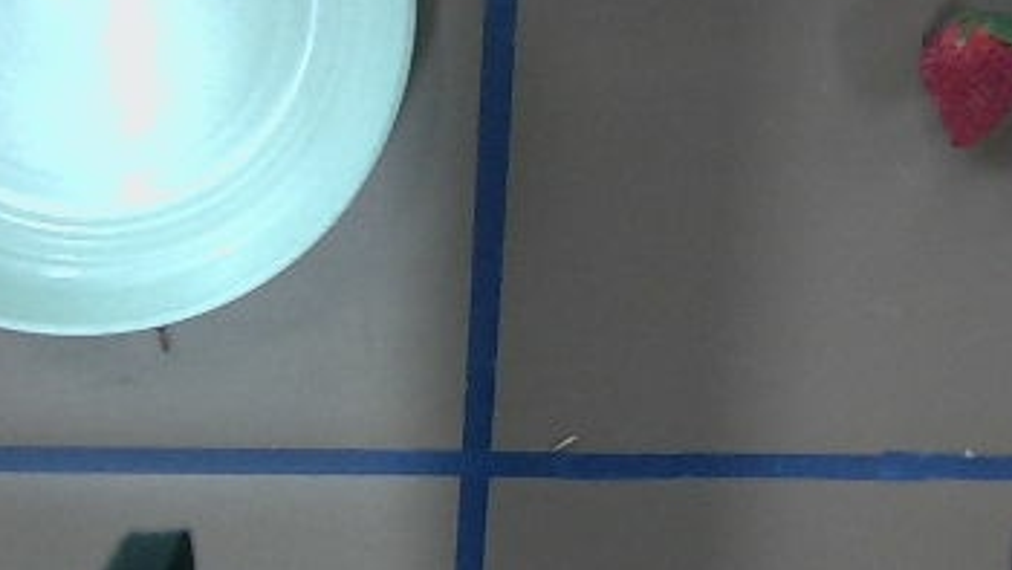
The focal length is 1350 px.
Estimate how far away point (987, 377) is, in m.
0.448
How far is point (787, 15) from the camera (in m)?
0.401
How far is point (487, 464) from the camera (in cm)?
45.0
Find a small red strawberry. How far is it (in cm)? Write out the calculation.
Location: (978, 59)
Edges: (956, 15), (1006, 116)
Span in the image = sqrt((1006 - 956)^2 + (116 - 15)^2) = 113 px
Real span ≈ 3.2 cm
Depth = focal length * real span / span in the image = 1350 * 3.2 / 113 = 38.2 cm
